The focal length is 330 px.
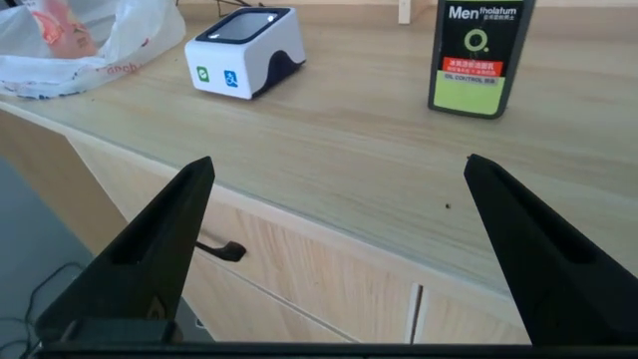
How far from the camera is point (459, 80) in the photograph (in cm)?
25.4

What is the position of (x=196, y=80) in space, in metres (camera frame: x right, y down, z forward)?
(-0.134, -0.110, 0.359)

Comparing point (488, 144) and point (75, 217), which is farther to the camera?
point (75, 217)

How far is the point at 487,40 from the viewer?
228 mm

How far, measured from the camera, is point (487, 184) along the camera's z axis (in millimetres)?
110

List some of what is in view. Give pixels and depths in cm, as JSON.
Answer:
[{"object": "dark bottle", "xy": [479, 55], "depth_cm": 23.6}]

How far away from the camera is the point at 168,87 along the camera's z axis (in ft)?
1.29

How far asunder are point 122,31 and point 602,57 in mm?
555

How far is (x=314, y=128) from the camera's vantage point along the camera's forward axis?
11.07 inches

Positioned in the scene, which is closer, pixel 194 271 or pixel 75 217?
pixel 194 271

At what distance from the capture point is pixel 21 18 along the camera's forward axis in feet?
1.69

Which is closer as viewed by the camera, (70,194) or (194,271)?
(194,271)

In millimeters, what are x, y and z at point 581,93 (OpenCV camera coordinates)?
(227, -74, 277)

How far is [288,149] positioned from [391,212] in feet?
0.34

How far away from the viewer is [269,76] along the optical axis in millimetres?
341

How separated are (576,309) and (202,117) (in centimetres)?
31.9

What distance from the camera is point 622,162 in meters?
0.21

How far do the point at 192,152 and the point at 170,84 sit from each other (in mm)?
173
